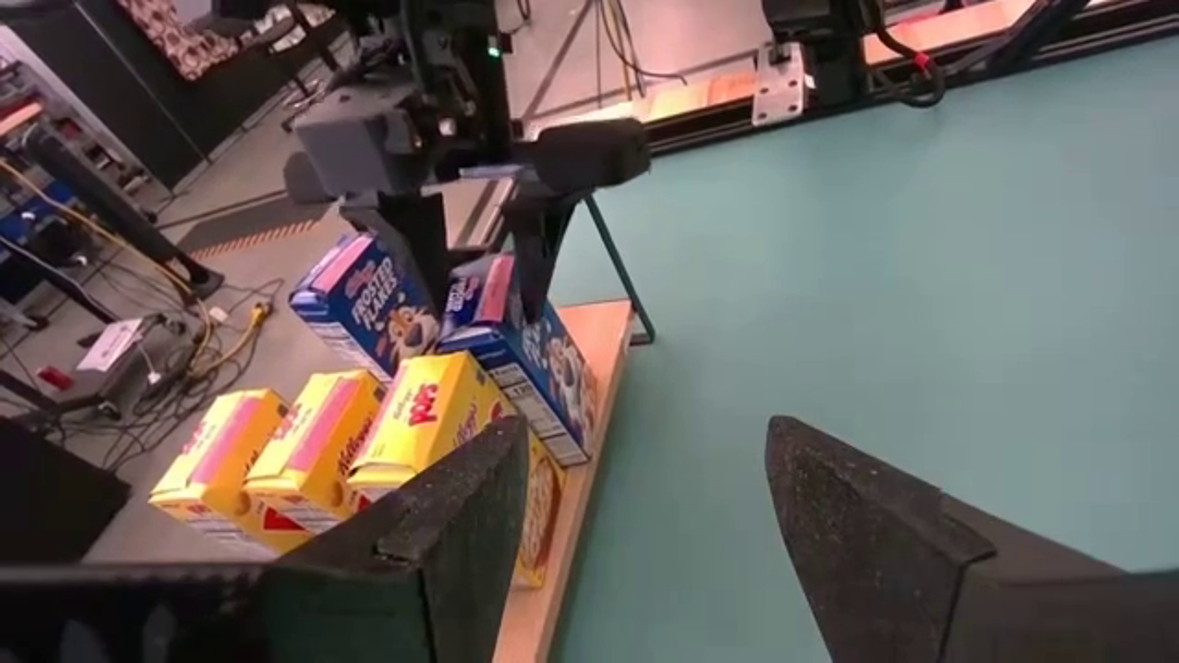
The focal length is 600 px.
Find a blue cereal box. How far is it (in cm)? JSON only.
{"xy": [525, 352], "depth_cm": 31.4}
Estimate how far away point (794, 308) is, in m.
0.449
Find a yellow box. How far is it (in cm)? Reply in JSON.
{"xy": [444, 402], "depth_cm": 27.1}
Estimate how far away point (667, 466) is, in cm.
40.0
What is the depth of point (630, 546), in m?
0.371
